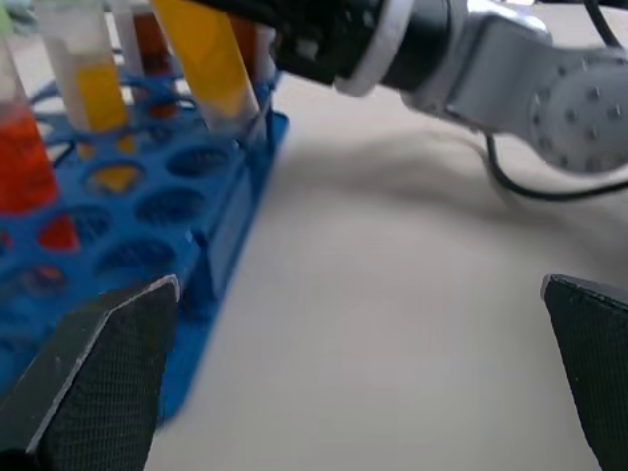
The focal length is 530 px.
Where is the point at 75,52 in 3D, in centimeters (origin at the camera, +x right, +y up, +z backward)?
(-10.5, 8.1, -23.4)

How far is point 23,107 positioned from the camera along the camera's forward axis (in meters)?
0.191

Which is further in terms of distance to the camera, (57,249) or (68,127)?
(68,127)

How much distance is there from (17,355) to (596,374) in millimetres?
193

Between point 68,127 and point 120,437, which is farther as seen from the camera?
point 68,127

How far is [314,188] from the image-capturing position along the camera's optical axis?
29.7cm

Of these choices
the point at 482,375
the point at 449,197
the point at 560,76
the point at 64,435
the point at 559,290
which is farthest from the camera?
the point at 449,197

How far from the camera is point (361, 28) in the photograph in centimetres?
22.3

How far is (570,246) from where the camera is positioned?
255 mm

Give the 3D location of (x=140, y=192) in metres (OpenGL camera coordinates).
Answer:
(-0.070, 0.017, -0.215)

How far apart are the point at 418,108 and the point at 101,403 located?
0.748ft

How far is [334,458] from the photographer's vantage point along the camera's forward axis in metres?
0.166

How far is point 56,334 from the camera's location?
70mm

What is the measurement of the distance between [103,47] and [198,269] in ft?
0.397

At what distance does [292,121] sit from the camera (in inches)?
14.36

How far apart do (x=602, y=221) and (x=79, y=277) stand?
245mm

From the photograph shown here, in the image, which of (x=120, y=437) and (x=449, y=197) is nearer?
(x=120, y=437)

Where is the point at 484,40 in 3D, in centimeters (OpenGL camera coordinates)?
(7.6, 8.7, -24.0)

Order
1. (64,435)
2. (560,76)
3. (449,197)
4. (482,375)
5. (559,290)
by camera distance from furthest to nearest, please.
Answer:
(449,197) > (560,76) > (482,375) > (559,290) > (64,435)

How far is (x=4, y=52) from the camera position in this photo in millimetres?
178

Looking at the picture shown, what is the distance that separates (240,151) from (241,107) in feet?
0.073

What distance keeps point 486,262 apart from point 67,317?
0.672ft

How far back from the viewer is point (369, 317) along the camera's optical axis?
21.6cm
